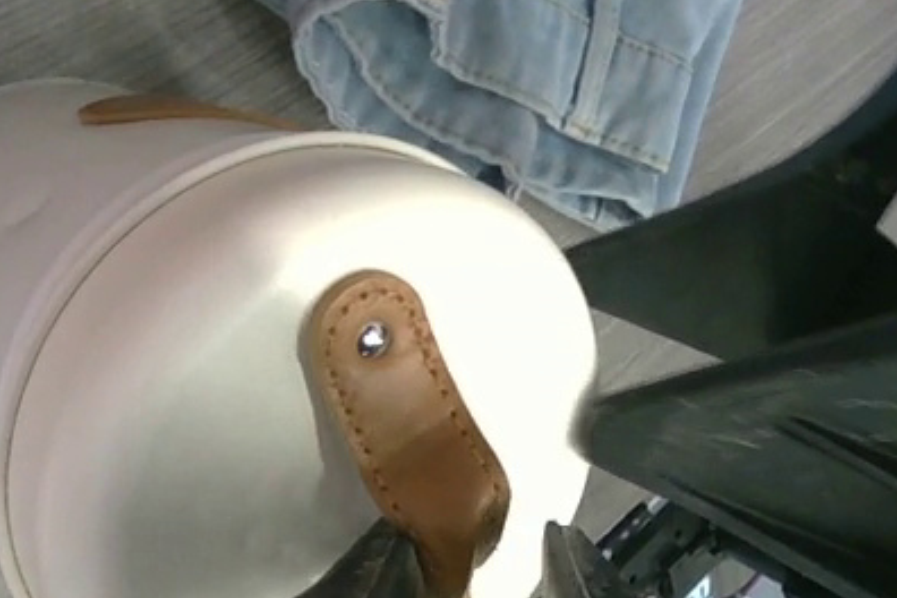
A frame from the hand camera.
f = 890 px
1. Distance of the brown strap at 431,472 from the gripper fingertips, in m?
0.022 m
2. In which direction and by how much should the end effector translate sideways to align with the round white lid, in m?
0.040 m left
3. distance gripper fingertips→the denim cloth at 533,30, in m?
0.223 m
